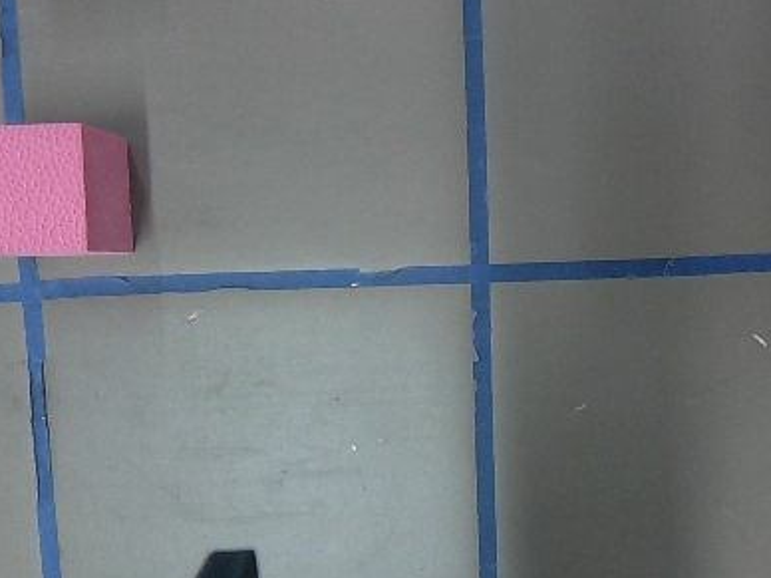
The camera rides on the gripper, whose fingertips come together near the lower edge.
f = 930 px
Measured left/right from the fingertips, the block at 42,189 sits 21.5 cm left.
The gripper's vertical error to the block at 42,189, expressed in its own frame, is 5.1 cm up.
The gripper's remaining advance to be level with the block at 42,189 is 27.9 cm.
